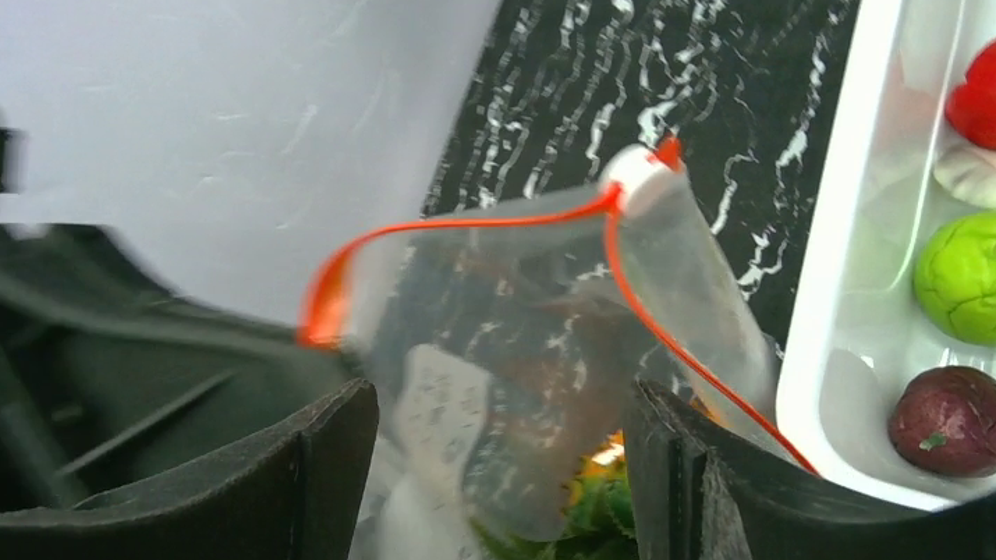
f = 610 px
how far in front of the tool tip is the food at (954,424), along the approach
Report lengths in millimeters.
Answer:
57
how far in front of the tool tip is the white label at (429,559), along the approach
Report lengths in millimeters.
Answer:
46
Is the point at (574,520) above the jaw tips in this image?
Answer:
no
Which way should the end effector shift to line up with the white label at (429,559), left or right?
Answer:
left
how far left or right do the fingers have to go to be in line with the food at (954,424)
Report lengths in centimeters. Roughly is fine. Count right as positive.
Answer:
21
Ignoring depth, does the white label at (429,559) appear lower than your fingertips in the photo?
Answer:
yes
